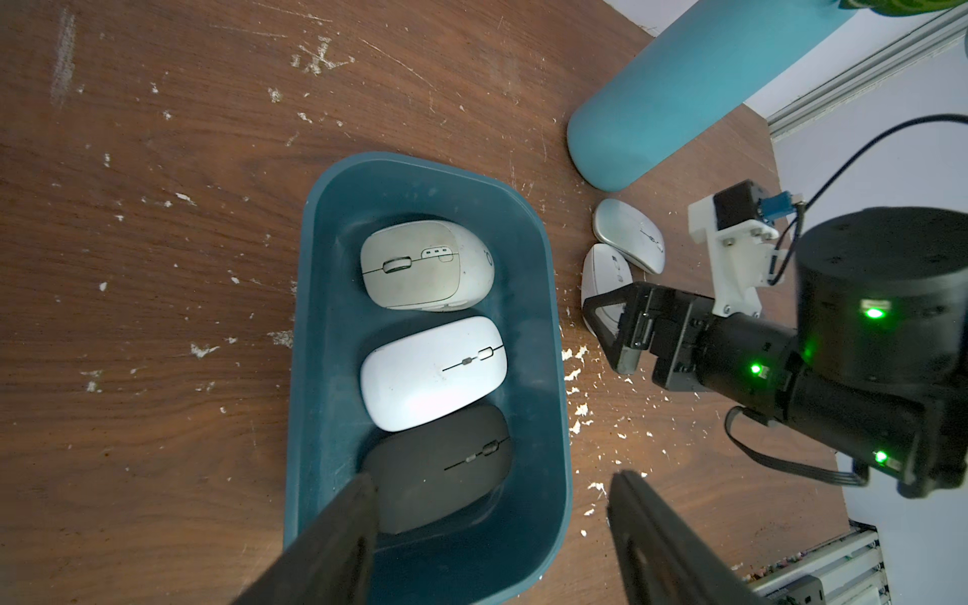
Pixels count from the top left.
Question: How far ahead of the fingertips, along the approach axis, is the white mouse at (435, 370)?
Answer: Depth-wise, along the approach, the white mouse at (435, 370) lies in front of the fingers by 0.120 meters.

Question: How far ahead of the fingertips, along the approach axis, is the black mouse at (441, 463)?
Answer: Depth-wise, along the approach, the black mouse at (441, 463) lies in front of the fingers by 0.090 meters.

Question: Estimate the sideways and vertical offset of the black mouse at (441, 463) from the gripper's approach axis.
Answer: The alignment correction needed for the black mouse at (441, 463) in the tool frame is 0.030 meters to the left and 0.101 meters down.

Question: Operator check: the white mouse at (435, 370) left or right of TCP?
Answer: From the hand's current position, the white mouse at (435, 370) is to the left.

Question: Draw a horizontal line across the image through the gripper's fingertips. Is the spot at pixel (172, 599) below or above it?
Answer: The spot at pixel (172, 599) appears below the gripper's fingertips in the image.

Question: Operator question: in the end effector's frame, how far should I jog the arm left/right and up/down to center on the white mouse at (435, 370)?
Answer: To center the white mouse at (435, 370) on the tool axis, the gripper moves 0.035 meters to the left and 0.055 meters down.

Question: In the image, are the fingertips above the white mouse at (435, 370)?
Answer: No.

